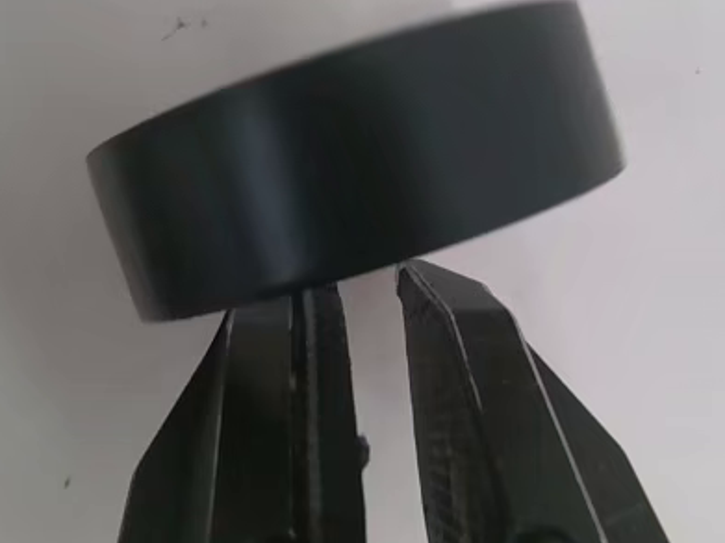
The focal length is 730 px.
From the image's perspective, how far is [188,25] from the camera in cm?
9.8

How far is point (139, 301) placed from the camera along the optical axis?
0.09m

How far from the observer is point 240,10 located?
0.10 metres

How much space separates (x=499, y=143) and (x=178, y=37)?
0.170 feet

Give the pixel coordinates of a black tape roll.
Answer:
[355, 162]

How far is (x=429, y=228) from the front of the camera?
7.0cm

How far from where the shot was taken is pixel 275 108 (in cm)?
6.8

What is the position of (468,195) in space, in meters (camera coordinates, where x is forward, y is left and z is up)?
(0.070, -0.010, 0.007)

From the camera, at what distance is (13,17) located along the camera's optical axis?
0.300 ft

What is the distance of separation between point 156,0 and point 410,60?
0.157ft

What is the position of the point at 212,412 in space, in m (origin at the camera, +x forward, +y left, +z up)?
(0.067, 0.014, -0.013)

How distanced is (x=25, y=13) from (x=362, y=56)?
5.4 cm

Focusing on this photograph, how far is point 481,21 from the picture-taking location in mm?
75

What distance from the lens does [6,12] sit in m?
0.09
